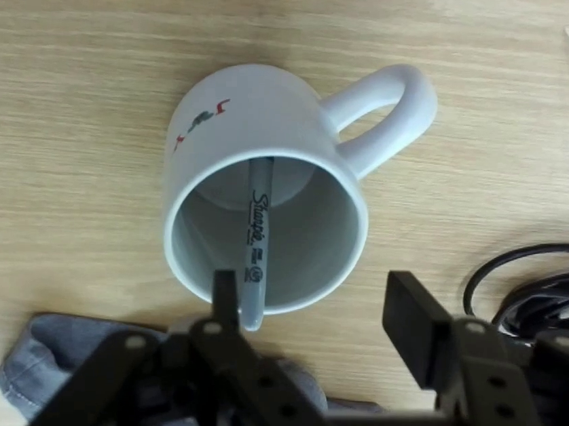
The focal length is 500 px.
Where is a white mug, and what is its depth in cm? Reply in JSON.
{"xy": [252, 114], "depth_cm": 21.9}
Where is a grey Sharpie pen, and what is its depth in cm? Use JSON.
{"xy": [252, 294], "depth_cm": 23.6}
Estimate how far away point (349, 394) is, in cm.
43.1
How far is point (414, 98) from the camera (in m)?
0.208
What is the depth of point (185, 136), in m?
0.236
